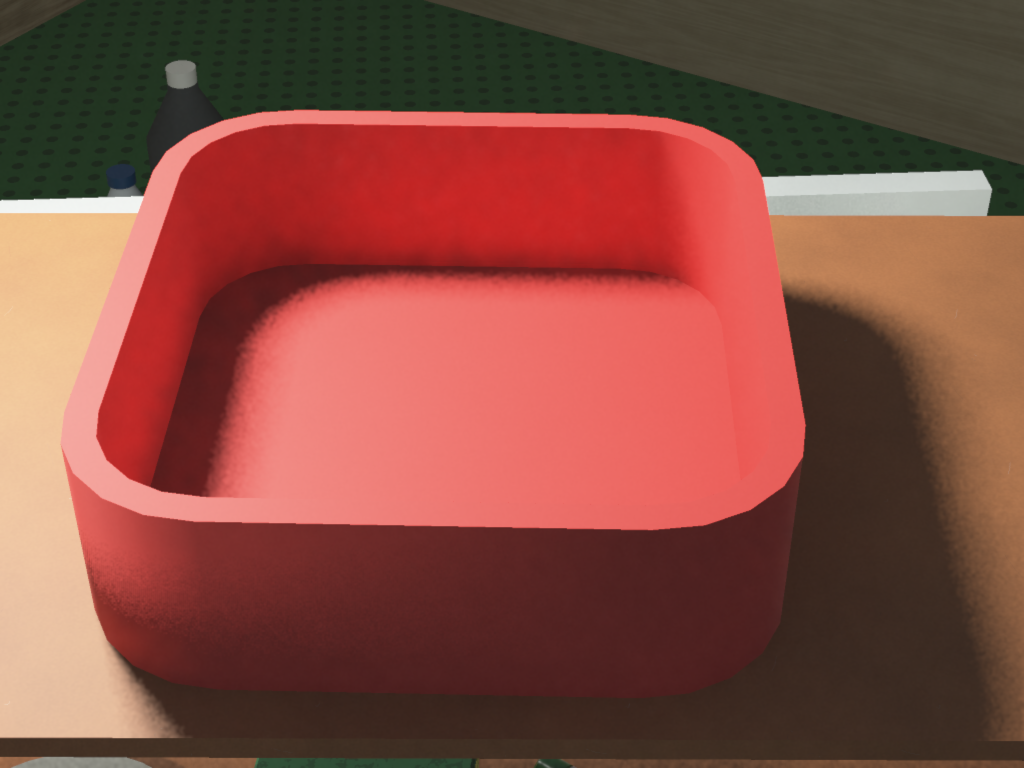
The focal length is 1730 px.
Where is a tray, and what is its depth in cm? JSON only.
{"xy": [441, 384], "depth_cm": 44.0}
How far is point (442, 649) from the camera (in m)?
0.353
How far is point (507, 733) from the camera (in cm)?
35.3
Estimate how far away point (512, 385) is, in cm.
44.0
